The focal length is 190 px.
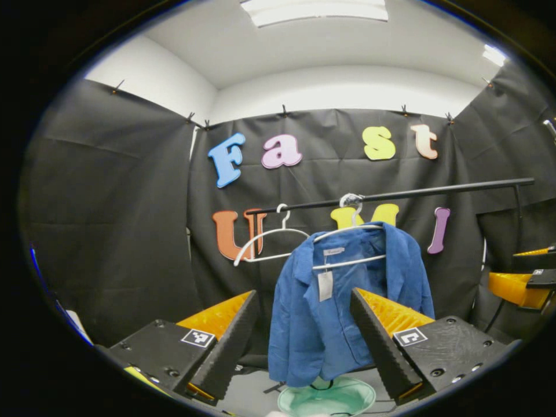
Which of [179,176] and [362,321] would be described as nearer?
[362,321]

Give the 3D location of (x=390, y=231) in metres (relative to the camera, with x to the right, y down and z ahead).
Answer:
(0.261, 0.063, 0.374)

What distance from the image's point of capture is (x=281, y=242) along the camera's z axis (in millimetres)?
880

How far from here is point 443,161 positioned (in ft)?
2.139

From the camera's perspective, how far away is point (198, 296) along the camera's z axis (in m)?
0.871

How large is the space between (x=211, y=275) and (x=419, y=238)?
1.133 metres

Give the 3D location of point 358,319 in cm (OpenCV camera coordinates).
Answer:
(6.3, 10.6, 11.7)

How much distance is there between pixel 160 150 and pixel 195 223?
0.524m

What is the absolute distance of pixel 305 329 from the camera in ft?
1.142

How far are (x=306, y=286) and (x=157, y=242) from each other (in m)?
0.791

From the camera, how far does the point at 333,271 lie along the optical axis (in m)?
0.425

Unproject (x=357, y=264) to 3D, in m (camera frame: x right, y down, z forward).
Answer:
(0.200, 0.166, 0.422)

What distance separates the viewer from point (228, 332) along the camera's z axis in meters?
0.085

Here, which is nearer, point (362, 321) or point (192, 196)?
point (362, 321)

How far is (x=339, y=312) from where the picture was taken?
0.408 meters

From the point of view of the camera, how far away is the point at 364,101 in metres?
1.196

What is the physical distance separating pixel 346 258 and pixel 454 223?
28.61 inches

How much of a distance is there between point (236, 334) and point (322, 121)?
3.686 feet

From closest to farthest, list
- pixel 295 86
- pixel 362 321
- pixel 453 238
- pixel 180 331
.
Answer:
pixel 180 331 → pixel 362 321 → pixel 453 238 → pixel 295 86

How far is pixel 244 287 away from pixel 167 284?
1.389 ft

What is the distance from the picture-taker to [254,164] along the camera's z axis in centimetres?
98.5

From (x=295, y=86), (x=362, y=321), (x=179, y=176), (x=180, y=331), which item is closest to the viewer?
(x=180, y=331)

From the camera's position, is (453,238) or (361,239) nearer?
(361,239)
